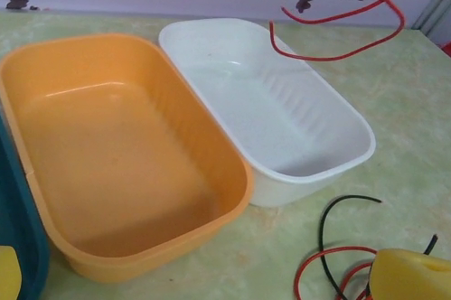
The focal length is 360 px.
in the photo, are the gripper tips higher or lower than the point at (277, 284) The gripper tips are higher in the photo.
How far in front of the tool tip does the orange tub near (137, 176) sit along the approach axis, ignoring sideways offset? Still 20.6 cm.
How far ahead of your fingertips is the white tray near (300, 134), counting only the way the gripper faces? About 30.7 cm, forward only.
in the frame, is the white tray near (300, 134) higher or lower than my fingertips In the frame, the white tray near (300, 134) appears higher than the fingertips.
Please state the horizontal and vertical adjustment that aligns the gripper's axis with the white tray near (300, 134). The sideways and vertical offset from the gripper's axis to the white tray near (300, 134) is 12.5 cm to the right and 13.7 cm down.
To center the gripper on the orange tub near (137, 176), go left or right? Left!
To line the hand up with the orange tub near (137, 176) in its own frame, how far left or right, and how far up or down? Move 5.6 cm to the left and 12.9 cm down.
